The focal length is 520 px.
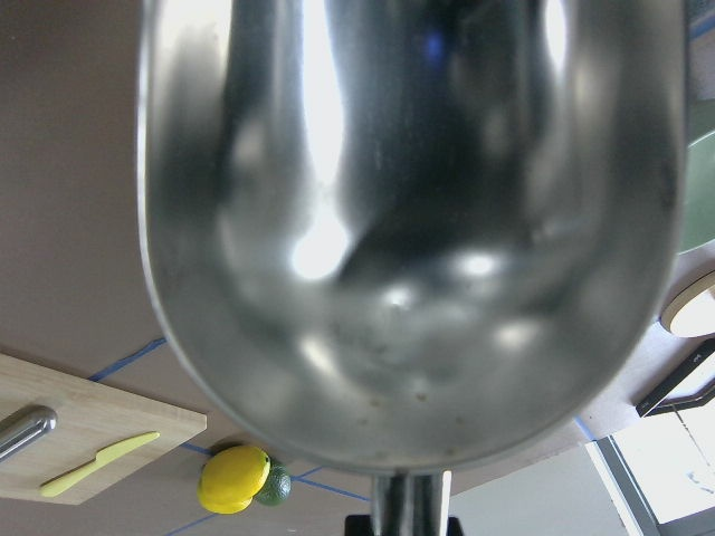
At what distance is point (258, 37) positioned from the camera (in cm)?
12.0

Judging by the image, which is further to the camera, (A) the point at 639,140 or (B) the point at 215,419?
(B) the point at 215,419

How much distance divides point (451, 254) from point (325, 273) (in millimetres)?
31

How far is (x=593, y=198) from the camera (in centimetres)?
12.9

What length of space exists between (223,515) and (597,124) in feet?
2.95

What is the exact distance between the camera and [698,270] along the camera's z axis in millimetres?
585

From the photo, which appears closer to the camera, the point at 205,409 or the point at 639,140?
the point at 639,140

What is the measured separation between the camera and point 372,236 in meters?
0.13

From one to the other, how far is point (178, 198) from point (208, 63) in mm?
32

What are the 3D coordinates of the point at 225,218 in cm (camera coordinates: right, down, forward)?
(-3.2, -1.1, 12.3)

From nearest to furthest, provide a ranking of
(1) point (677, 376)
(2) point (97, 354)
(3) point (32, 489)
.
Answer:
(2) point (97, 354) → (3) point (32, 489) → (1) point (677, 376)

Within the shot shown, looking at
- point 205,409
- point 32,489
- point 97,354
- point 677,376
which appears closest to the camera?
point 97,354

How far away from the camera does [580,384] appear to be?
0.416ft

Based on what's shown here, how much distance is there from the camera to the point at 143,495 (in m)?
0.72

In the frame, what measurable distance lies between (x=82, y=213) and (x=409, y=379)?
300 mm

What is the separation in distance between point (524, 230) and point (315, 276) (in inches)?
2.10

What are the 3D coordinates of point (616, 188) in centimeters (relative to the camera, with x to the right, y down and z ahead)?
(6.4, -1.9, 12.8)

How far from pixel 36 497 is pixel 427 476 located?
27.46 inches

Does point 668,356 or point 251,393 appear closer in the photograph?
point 251,393

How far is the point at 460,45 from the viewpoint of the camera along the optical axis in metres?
0.13

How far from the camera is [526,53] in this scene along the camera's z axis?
12.7 cm

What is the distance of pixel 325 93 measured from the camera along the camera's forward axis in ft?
0.40

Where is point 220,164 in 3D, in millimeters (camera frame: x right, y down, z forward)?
(-33, -24, 123)
